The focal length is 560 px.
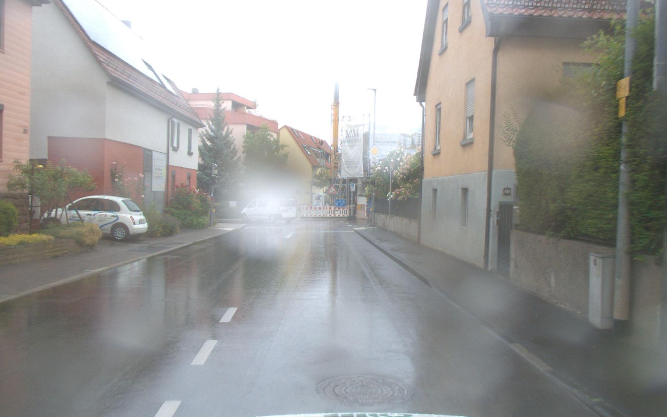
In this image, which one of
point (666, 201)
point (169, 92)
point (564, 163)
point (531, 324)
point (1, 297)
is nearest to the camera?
point (666, 201)

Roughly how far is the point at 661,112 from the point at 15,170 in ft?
52.0

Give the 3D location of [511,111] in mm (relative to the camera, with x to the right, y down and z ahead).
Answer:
(3566, -1860, 11612)

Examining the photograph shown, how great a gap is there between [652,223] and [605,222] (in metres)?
0.96

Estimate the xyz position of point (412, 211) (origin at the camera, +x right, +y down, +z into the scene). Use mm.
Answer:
(2939, 231, 22376)

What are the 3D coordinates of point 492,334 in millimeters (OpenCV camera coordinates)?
(1848, 1482, 6742)

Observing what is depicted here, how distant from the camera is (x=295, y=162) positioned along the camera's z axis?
7704 centimetres

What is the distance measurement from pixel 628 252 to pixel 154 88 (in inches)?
1068

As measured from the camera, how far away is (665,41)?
561cm

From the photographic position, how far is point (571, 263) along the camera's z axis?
7.93 meters

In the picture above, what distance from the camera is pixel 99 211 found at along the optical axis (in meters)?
20.3

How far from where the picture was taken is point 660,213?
5.83 m

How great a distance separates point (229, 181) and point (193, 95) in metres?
15.5

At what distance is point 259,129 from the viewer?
6692cm

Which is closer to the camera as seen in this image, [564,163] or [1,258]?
[564,163]

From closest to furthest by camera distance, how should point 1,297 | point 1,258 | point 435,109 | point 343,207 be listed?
point 1,297, point 1,258, point 435,109, point 343,207

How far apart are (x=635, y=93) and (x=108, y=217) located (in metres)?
18.3

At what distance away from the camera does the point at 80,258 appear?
14.4m

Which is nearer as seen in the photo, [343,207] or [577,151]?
[577,151]

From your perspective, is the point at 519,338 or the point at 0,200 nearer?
the point at 519,338

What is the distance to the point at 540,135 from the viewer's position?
8.65m

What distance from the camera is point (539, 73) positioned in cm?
1164

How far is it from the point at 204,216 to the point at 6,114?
19.2m
